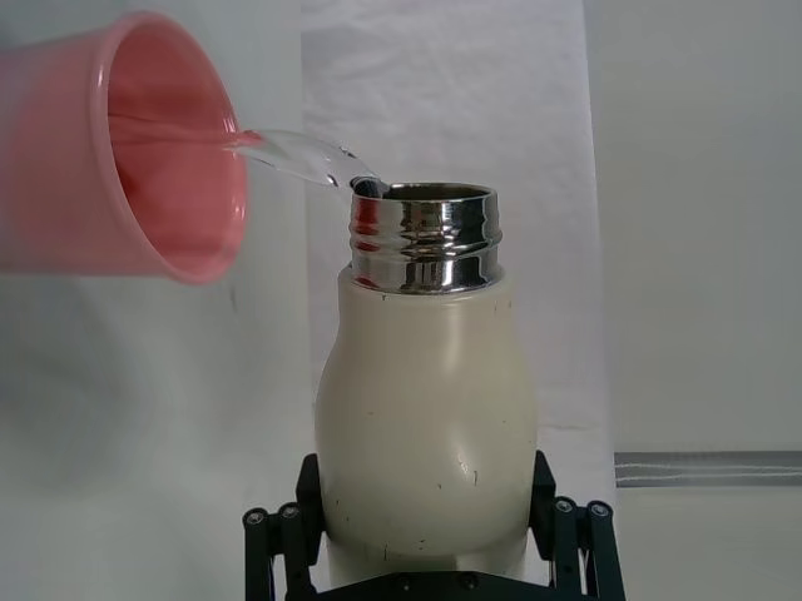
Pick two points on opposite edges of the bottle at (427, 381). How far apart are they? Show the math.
Physical size ≈ 6.1 cm
Edge pixels: (319, 387), (527, 377)
Size in pixels = √((527 − 319)² + (387 − 377)²) = 208 px
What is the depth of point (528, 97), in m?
0.547
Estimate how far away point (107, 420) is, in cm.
20.9
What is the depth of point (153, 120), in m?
0.149
